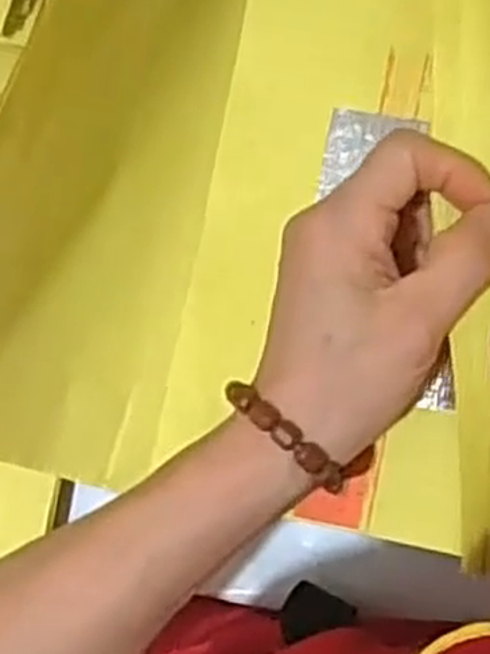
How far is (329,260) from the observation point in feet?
1.017

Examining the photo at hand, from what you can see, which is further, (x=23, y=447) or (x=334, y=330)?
(x=23, y=447)

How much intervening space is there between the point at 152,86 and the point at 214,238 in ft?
0.278

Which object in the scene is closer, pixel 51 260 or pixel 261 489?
pixel 261 489

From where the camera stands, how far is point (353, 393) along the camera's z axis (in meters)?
0.310

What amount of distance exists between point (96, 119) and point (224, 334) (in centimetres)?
10.4

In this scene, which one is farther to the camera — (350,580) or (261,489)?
(350,580)

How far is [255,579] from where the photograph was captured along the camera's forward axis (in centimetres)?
44.0

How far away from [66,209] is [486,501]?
205mm

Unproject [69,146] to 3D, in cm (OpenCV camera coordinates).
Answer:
(-6.7, -7.0, 40.2)

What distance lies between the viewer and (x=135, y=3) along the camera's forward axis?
406 millimetres

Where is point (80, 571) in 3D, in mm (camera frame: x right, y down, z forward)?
(-51, 76, 316)

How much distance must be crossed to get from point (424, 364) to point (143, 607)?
116mm

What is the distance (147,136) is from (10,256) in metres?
0.088

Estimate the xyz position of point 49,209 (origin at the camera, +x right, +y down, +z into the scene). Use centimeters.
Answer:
(-7.6, -4.6, 40.6)

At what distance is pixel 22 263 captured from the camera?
402mm

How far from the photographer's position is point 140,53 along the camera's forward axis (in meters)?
0.421

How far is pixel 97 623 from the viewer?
311 millimetres

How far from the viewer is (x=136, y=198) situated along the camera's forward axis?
0.446 m

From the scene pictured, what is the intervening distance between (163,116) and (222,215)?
0.075 metres

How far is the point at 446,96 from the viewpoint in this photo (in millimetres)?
333
